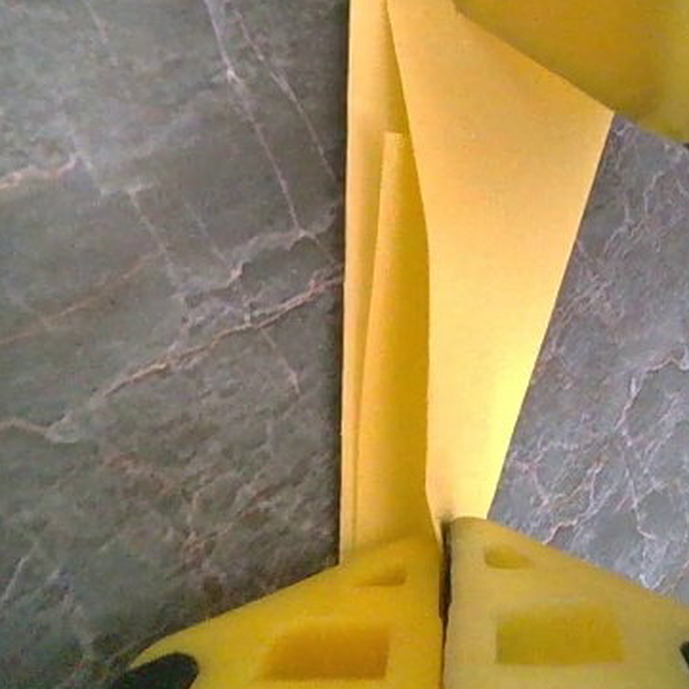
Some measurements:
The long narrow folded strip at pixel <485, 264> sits 4 cm from the gripper's fingertips.
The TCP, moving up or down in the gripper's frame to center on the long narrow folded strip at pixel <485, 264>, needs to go 3 cm up.
